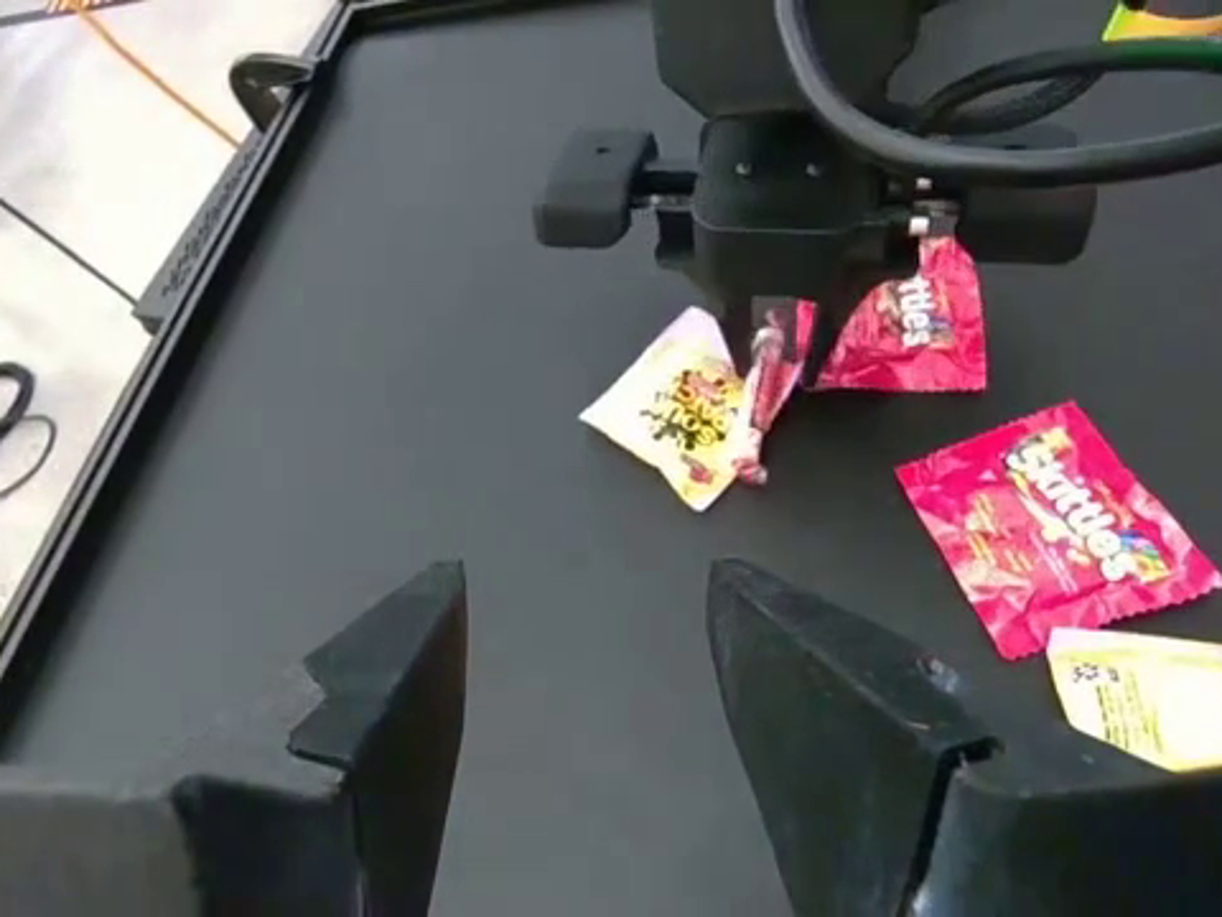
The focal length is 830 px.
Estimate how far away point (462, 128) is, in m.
0.542
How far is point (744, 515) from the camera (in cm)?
34.6
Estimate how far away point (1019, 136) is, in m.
0.280
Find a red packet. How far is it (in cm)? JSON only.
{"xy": [1070, 551], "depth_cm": 29.4}
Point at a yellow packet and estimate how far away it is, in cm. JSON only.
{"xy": [668, 408], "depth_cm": 37.4}
